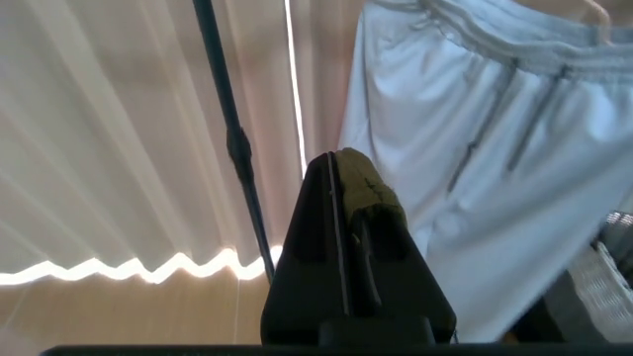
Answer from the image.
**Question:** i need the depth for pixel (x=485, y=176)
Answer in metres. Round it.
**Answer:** 0.47 m

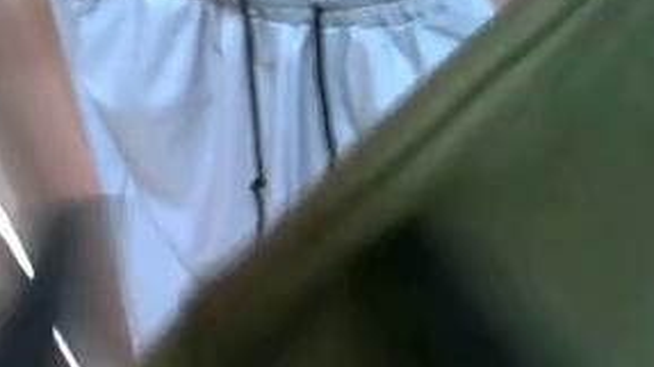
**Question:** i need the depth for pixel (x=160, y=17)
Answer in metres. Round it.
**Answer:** 0.49 m

